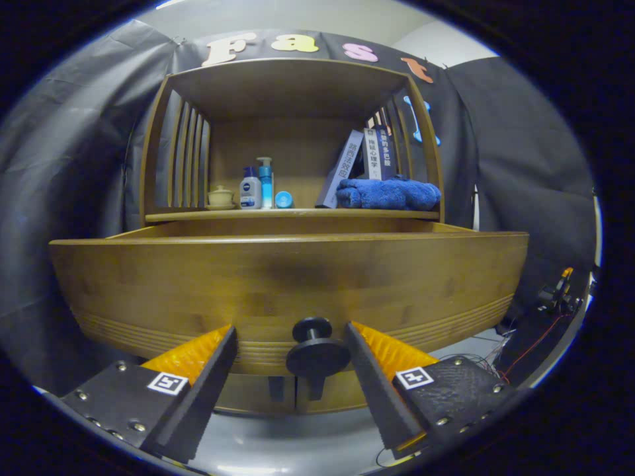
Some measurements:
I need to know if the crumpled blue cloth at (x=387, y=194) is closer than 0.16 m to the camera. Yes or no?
No.
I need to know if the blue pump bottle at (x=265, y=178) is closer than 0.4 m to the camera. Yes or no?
No.
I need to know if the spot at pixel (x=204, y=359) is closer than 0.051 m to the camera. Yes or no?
No.
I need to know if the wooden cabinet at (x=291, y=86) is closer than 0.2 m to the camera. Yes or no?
No.
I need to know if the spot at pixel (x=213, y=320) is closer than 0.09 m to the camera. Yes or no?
No.
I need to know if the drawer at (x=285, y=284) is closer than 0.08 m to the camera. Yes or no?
No.
